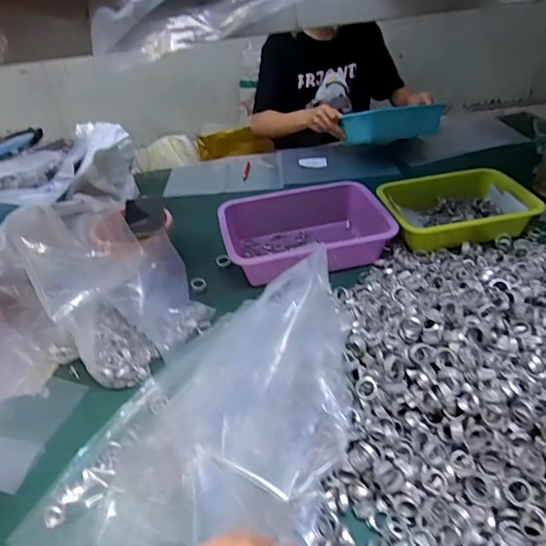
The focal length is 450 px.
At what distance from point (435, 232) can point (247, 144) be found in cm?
106.4

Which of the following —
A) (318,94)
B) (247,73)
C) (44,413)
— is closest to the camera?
(44,413)

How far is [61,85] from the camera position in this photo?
1.973m

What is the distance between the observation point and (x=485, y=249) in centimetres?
84.7

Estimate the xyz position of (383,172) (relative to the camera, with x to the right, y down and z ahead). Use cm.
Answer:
(29.7, -26.8, 121.7)

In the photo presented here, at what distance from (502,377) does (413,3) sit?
402 mm

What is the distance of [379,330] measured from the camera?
0.555 metres

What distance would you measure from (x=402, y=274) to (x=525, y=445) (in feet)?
1.120

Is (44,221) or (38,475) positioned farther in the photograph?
(44,221)

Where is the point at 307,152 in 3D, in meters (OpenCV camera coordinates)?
(0.095, -0.334, 1.259)

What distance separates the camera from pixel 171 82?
81.57 inches

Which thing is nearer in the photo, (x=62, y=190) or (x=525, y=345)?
(x=525, y=345)

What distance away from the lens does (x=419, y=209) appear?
97.1 centimetres

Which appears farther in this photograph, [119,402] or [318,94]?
[318,94]

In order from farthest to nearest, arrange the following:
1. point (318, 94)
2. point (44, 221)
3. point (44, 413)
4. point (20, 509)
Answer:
point (318, 94) > point (44, 221) > point (44, 413) > point (20, 509)

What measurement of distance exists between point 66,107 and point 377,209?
1.731 metres

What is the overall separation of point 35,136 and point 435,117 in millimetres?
958

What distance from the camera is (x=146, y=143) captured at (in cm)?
223.7

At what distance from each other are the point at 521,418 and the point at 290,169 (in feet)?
3.025

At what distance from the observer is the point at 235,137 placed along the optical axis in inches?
67.72

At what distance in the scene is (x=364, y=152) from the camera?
123.7 cm

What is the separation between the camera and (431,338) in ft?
1.789

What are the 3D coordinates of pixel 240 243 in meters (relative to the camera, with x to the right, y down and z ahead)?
(-0.065, -0.060, 0.923)
